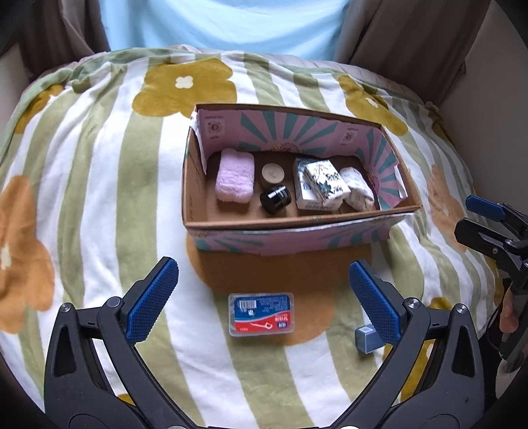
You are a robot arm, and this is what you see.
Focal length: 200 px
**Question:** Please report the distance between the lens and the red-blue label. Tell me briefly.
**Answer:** Roughly 0.213 m from the viewpoint.

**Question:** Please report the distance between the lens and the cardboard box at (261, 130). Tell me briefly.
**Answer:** Roughly 0.299 m from the viewpoint.

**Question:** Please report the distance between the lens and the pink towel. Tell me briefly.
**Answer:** Roughly 0.279 m from the viewpoint.

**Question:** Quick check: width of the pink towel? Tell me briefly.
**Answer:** 0.051 m wide.

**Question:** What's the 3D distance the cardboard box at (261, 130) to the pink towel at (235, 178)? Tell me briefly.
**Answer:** Best guess: 0.087 m.

